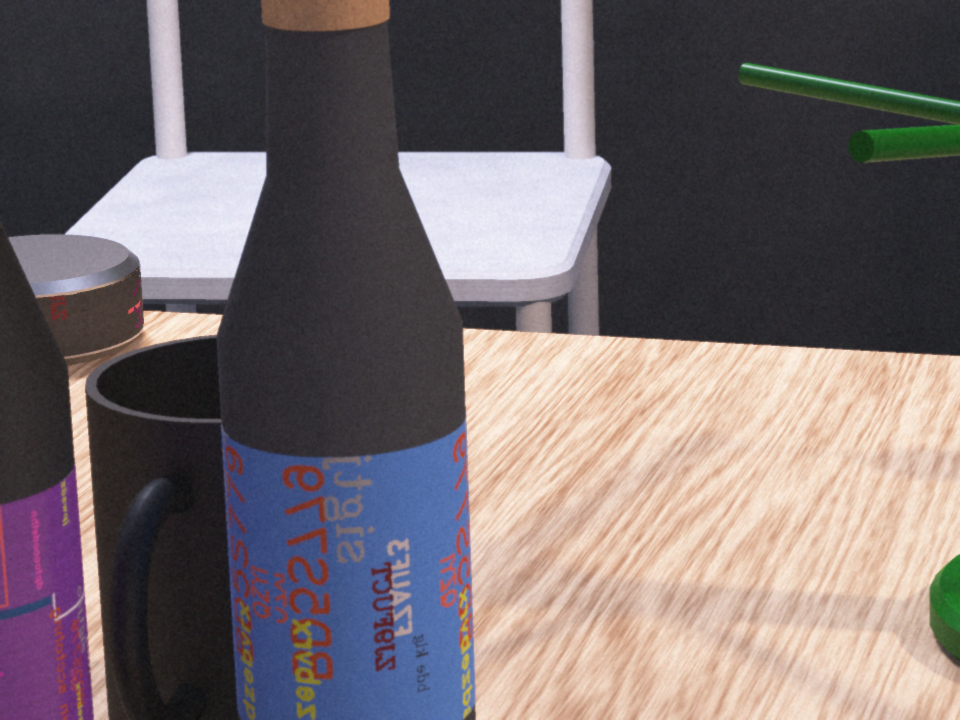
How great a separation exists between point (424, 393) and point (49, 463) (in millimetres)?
90

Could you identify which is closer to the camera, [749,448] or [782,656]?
[782,656]

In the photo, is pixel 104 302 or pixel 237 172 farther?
pixel 237 172

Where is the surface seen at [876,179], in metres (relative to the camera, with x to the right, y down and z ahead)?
(0.451, -0.205, 3.428)

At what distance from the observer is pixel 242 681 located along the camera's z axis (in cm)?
74.6

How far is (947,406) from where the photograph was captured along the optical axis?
110.6 cm

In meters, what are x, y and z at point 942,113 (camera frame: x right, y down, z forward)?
(0.137, -0.073, 0.893)

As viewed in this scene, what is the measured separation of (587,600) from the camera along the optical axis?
0.93 meters

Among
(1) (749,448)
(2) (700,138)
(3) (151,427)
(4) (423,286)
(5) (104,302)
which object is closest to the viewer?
(4) (423,286)

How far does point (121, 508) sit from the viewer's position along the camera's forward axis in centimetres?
79.6

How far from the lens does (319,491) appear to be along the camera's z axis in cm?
71.3

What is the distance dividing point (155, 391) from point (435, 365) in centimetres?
15.3

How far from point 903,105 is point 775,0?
2511mm

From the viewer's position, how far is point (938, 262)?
11.307ft

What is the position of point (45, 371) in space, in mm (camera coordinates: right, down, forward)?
(-100, 3, 691)

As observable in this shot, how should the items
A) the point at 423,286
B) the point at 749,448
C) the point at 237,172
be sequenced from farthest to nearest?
the point at 237,172 → the point at 749,448 → the point at 423,286

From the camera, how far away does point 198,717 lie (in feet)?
2.61

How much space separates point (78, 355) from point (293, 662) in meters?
0.48

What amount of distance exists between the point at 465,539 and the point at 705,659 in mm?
166

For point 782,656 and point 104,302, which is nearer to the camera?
point 782,656

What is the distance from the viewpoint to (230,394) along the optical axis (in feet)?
2.37

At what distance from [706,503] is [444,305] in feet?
1.02

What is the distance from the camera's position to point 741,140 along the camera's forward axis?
3435 mm
